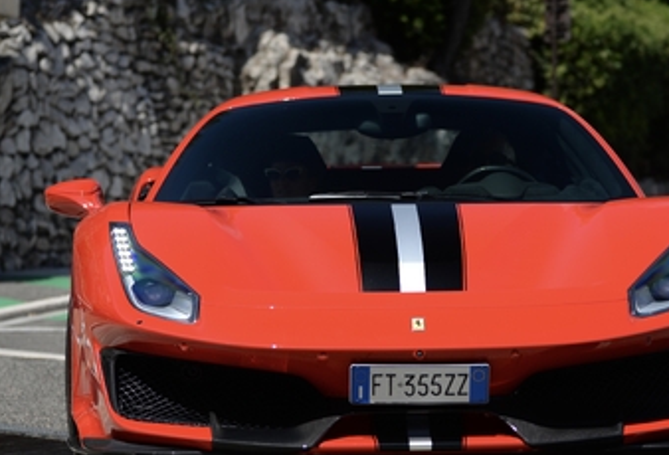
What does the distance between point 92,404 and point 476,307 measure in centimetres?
119

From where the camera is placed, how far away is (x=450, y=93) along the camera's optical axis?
738 centimetres

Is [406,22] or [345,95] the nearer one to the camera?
[345,95]

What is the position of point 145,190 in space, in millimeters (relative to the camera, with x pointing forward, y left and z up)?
(7085, 682, 132)

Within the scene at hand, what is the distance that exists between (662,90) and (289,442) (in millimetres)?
26258

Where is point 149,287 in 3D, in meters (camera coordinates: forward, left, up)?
(5.81, 0.55, -0.18)

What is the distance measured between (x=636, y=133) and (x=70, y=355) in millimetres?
24530

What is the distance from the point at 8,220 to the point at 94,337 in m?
13.2

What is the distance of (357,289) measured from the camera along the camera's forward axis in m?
5.72

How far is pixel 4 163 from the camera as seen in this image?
18753 mm

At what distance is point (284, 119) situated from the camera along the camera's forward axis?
7.19 metres

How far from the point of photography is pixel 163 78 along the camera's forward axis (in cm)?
2181

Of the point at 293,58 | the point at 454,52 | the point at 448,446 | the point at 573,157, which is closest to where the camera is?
the point at 448,446

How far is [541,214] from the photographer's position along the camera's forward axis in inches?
245

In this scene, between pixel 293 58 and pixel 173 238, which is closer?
pixel 173 238

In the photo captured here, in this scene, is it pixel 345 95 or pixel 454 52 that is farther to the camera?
pixel 454 52

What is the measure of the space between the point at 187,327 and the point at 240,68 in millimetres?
17929

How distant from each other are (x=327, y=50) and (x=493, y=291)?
19.3 meters

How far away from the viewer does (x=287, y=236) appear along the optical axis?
5.99 meters

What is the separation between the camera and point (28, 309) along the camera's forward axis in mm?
14141

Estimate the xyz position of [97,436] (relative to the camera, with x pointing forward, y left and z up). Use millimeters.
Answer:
(5810, 700, -618)

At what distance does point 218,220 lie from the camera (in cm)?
616

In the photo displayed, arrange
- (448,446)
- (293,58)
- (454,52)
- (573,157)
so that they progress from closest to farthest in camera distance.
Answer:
(448,446)
(573,157)
(293,58)
(454,52)
